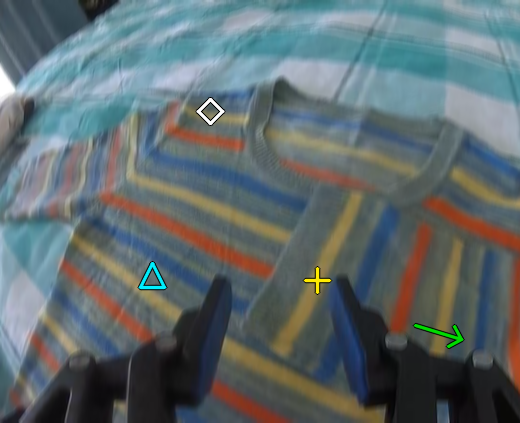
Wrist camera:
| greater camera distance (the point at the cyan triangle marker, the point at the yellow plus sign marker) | the point at the cyan triangle marker |
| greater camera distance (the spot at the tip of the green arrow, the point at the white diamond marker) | the point at the white diamond marker |
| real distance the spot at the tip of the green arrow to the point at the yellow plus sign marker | 9.5 centimeters |
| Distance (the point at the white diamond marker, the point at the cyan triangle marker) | 16.7 centimeters |
